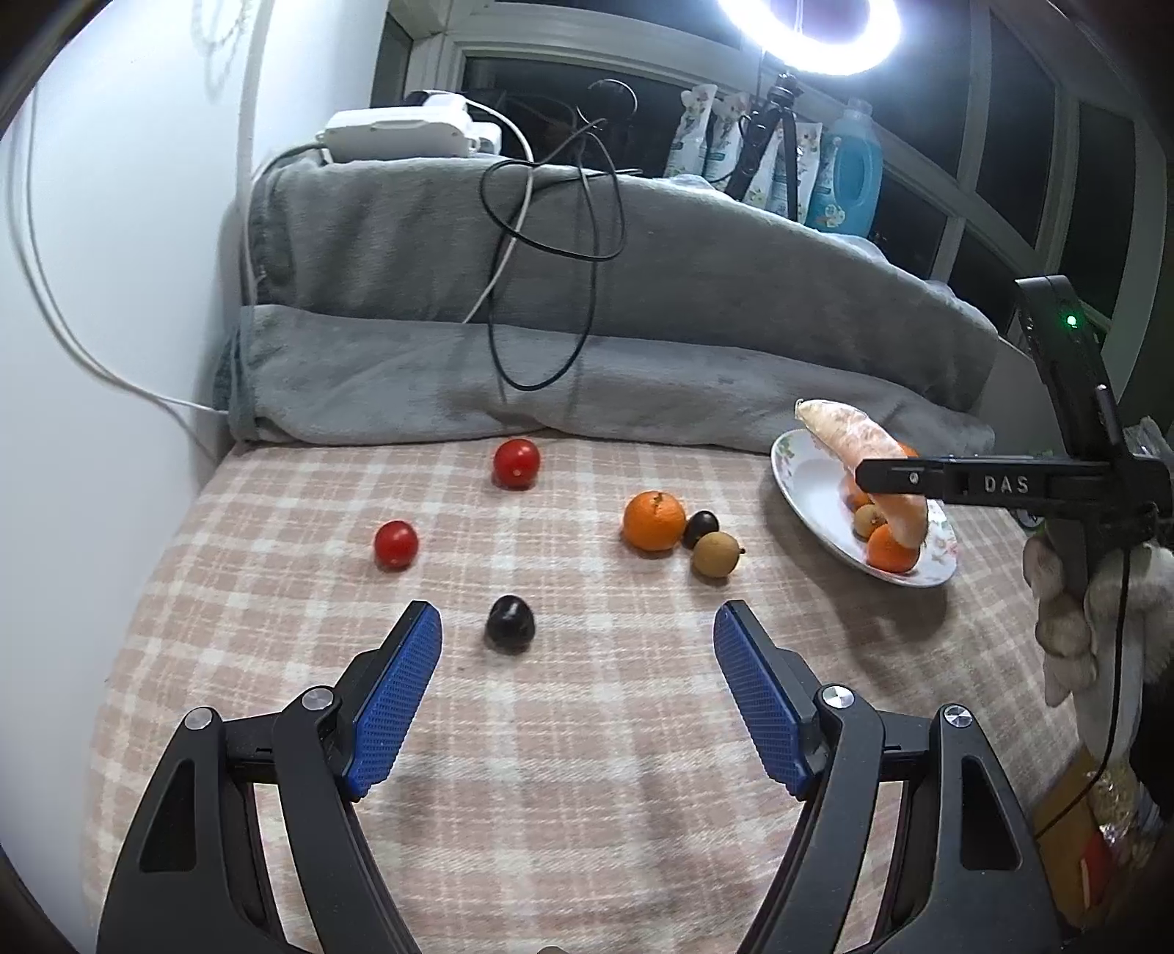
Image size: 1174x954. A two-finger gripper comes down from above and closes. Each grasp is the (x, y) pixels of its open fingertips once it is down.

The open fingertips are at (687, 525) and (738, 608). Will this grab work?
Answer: No

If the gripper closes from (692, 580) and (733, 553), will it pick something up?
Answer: Yes

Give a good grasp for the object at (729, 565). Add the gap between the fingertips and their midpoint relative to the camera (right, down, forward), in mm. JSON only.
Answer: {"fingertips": [[673, 587], [743, 544]], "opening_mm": 67, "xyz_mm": [79, 45, 258]}

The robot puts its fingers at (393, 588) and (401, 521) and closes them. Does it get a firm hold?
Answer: Yes

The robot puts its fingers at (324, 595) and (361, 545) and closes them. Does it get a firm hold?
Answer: No

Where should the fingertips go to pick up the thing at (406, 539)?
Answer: [[357, 559], [439, 545]]

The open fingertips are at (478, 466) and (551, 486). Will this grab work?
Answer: Yes

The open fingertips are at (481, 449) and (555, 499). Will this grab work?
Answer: Yes

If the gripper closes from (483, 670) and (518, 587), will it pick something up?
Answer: Yes

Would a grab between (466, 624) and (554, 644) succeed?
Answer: Yes

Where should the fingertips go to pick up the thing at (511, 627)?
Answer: [[464, 625], [555, 633]]

